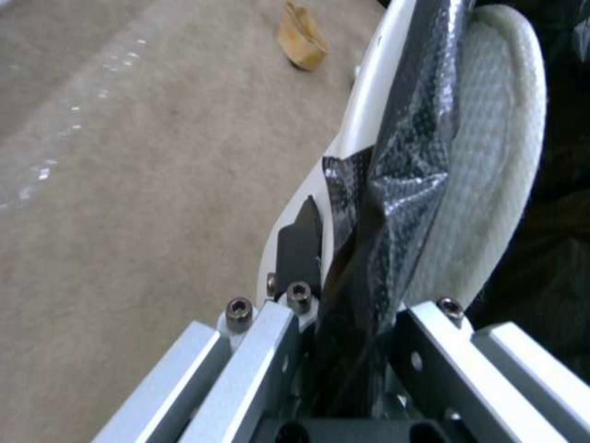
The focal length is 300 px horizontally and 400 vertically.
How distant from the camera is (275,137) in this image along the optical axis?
744 mm

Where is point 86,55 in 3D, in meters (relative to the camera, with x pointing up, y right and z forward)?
(0.246, -0.413, 0.595)

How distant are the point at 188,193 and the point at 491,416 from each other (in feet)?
1.873

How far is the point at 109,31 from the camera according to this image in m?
0.645

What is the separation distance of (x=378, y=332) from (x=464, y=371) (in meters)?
0.022

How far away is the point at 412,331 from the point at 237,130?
2.165ft

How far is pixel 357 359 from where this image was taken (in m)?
0.086

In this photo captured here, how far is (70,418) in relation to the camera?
37.3cm

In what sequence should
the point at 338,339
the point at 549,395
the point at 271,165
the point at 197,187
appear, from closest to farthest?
the point at 549,395
the point at 338,339
the point at 197,187
the point at 271,165

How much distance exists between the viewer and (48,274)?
0.422 meters

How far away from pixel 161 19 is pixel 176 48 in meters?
0.076

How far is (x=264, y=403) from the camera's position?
72mm

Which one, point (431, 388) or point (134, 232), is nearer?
point (431, 388)

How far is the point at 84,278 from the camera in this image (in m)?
0.440

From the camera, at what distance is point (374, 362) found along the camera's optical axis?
84mm

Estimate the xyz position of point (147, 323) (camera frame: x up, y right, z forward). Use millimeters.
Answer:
(-117, -221, 454)

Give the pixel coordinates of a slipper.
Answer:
(491, 154)

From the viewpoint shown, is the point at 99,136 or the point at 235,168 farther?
the point at 235,168
